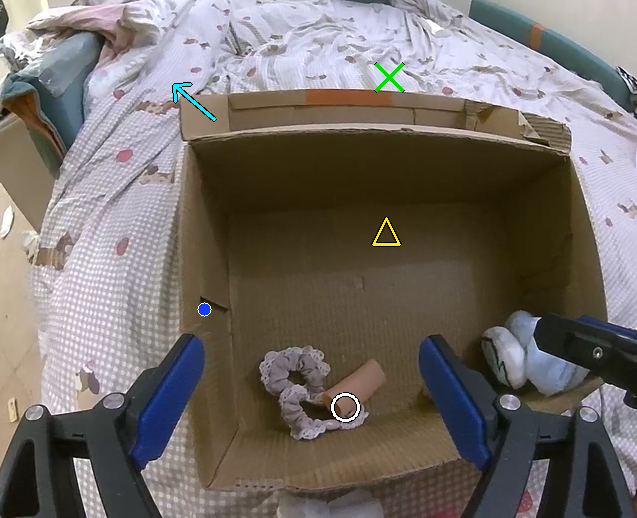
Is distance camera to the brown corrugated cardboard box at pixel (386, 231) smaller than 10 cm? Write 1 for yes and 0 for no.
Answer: 0
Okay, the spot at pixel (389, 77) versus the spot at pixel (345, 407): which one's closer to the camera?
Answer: the spot at pixel (345, 407)
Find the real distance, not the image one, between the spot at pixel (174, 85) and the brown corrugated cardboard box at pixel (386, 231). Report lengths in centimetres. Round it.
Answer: 46 cm
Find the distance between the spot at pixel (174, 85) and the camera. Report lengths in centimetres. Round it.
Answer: 44 cm
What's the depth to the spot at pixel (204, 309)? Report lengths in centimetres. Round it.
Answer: 16 cm
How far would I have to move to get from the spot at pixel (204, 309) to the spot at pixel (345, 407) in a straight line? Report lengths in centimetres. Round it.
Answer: 11 cm
